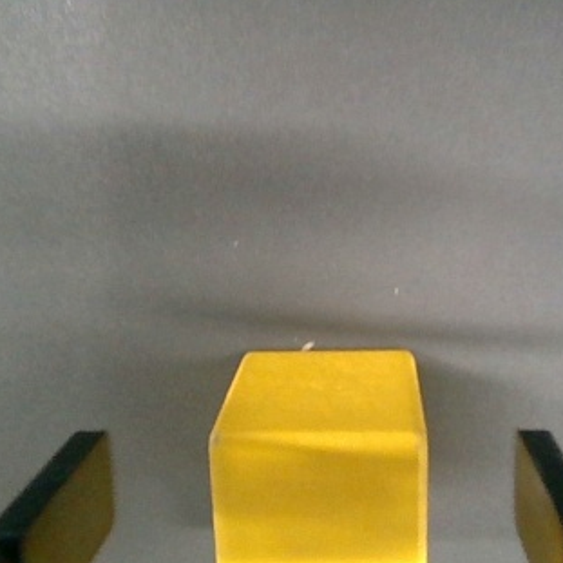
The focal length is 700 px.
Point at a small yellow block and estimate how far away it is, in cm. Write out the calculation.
Position in the image: (317, 449)
Endpoints: (212, 485), (426, 485)
Size in the image = 426 - 212 = 214 px
Actual size: about 4.9 cm
Depth = focal length * actual size / size in the image = 700 * 4.9 / 214 = 16.0 cm
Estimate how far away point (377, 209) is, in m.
0.197
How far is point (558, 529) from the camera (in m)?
0.116
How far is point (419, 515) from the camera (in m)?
0.162
